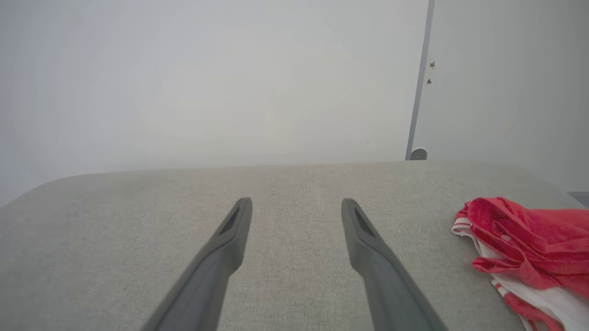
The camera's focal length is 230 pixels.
Which one is deeper in the image, the surface at (391, 46) or the surface at (80, 232)? Answer: The surface at (391, 46) is further away.
Guess how far the surface at (58, 192) is from the lens. Answer: Depth: 45.8 cm.
Camera distance of the surface at (515, 293)? Answer: It's about 17.4 cm away.
Estimate depth: the surface at (42, 239). Answer: Depth: 32.0 cm.
